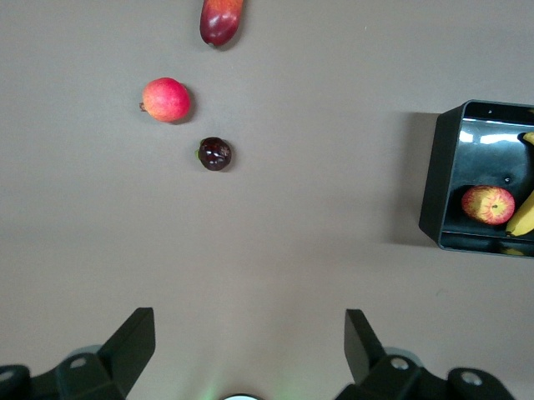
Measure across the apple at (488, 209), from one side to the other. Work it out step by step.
Real size ≈ 6.7 cm
Opposite edges: (488, 185), (488, 223)
Apparent size = 223 - 185 = 38 px
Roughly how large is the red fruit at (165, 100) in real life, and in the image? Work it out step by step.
Real size ≈ 7.4 cm
Opposite edges: (156, 119), (175, 80)
Apparent size = sqrt((175 - 156)^2 + (119 - 80)^2) = 43 px
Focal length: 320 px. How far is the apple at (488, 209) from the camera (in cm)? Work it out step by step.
Depth = focal length * real size / apparent size = 320 * 6.7 / 38 = 56.4 cm
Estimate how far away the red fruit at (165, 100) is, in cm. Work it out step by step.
Depth = focal length * real size / apparent size = 320 * 7.4 / 43 = 55.1 cm
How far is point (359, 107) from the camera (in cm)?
59.4
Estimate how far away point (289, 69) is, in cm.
58.8
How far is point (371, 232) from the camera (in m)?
0.631
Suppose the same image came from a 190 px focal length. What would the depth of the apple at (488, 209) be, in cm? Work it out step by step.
Depth = focal length * real size / apparent size = 190 * 6.7 / 38 = 33.5 cm
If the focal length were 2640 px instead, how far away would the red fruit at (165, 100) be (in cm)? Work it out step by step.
Depth = focal length * real size / apparent size = 2640 * 7.4 / 43 = 454.3 cm
